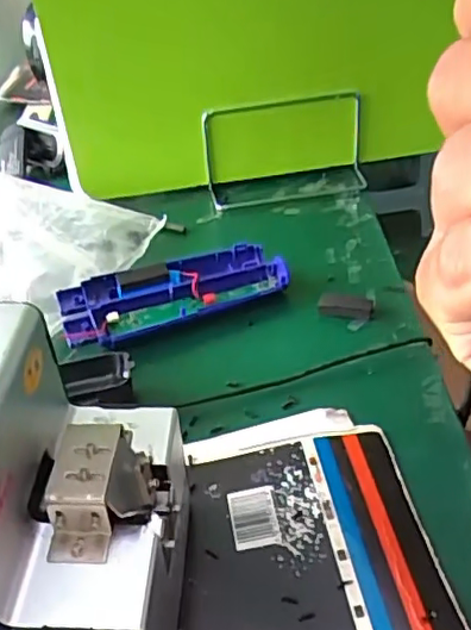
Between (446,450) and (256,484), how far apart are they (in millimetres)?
118

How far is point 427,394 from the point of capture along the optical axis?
44.8 cm

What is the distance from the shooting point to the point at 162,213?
64.2 cm

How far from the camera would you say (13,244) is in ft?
1.877

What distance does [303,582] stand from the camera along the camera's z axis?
343mm

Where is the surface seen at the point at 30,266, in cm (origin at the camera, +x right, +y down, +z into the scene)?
(-17.5, -4.1, 58.9)

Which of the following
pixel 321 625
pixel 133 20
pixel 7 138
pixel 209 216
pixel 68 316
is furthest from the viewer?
pixel 7 138

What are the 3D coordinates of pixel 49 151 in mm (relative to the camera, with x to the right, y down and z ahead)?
(-195, -169, 737)

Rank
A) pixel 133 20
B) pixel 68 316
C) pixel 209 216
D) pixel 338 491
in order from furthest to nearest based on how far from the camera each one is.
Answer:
pixel 209 216 → pixel 68 316 → pixel 133 20 → pixel 338 491

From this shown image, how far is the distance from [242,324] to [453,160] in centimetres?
37.4

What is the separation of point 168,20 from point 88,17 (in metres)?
0.056

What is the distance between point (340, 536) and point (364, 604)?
4.1cm

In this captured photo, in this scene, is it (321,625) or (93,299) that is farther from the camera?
(93,299)

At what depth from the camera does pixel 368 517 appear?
36.8 centimetres

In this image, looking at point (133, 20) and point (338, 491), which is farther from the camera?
point (133, 20)

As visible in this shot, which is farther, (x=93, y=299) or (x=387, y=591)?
(x=93, y=299)

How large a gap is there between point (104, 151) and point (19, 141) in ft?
0.424

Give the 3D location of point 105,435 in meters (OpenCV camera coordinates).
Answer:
(-0.059, 0.054, 0.303)

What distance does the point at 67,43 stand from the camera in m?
0.514

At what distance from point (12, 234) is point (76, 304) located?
90 millimetres

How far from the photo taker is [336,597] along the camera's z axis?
0.334 metres

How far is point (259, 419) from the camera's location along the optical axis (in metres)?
0.440

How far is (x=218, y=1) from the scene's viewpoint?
43.3cm
